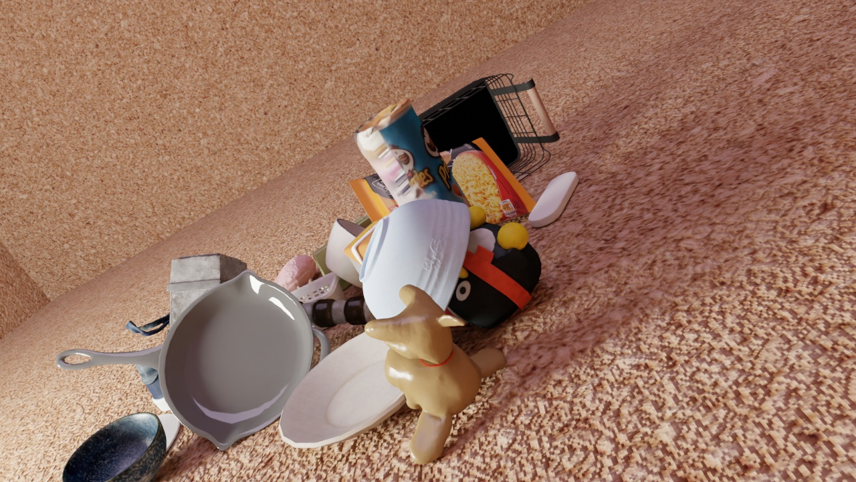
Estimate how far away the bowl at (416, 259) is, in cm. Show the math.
Edges: (401, 205), (401, 312)
Physical span across the view ≈ 10.7 cm
Span in the image = 312 - 205 = 107 px
Focal length ≈ 610 px
Depth = focal length × physical span / span in the image = 610 × 10.7 / 107 = 61.0 cm
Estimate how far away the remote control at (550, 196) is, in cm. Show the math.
Edges: (572, 171), (536, 227)
Physical span across the view ≈ 9.1 cm
Span in the image = √((572 - 536)² + (227 - 171)²) = 67 px
Depth = focal length × physical span / span in the image = 610 × 9.1 / 67 = 82.9 cm
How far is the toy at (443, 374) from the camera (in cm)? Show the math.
Edges: (500, 350), (415, 462)
Physical span across the view ≈ 11.9 cm
Span in the image = √((500 - 415)² + (462 - 350)²) = 141 px
Depth = focal length × physical span / span in the image = 610 × 11.9 / 141 = 51.5 cm
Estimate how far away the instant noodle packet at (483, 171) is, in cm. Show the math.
Edges: (370, 221), (513, 173)
Physical span across the view ≈ 21.1 cm
Span in the image = √((513 - 370)² + (221 - 173)²) = 151 px
Depth = focal length × physical span / span in the image = 610 × 21.1 / 151 = 85.2 cm
